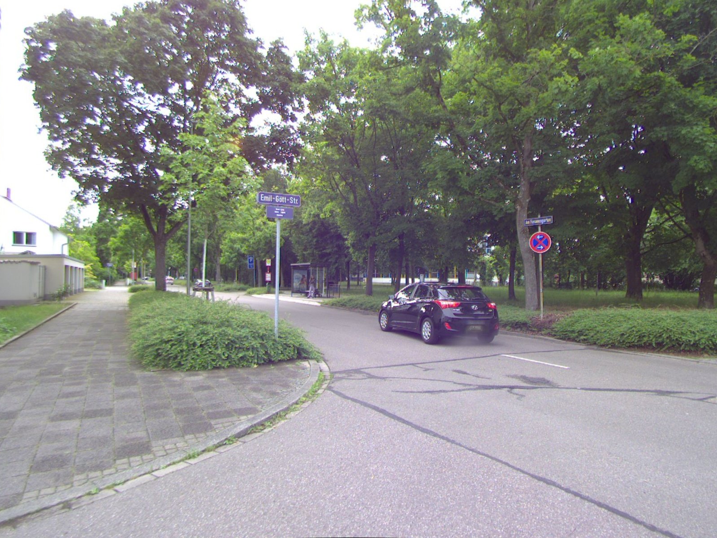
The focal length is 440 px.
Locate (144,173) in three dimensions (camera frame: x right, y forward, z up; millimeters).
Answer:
(-9747, 20012, 4170)

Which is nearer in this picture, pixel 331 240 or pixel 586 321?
pixel 586 321

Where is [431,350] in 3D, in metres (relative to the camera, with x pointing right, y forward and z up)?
(1.50, 9.10, -1.62)

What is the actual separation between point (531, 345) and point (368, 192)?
14.2 m

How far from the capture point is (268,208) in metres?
7.85

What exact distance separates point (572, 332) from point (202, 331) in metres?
9.36

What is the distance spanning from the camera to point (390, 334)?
11.5m

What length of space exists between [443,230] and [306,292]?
1184 cm

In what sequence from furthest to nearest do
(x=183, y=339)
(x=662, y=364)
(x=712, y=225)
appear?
(x=712, y=225) > (x=662, y=364) > (x=183, y=339)

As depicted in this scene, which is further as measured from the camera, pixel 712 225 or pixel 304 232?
pixel 304 232

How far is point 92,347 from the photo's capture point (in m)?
8.46

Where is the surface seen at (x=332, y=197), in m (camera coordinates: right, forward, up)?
(-1.43, 23.96, 3.75)

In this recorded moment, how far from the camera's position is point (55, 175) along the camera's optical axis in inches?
846

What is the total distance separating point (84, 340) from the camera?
903cm

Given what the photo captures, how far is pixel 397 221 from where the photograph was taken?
73.4 feet

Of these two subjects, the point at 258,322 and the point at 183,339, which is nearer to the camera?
the point at 183,339

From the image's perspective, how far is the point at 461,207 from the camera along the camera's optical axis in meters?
19.8

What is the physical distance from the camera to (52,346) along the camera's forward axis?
840 cm

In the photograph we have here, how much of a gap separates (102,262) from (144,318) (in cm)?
7825

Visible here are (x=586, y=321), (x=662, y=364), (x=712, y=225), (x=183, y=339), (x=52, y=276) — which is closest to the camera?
(x=183, y=339)

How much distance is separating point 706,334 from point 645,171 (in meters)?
8.08

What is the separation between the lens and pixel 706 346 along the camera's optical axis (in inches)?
386

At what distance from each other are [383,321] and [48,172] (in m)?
18.5
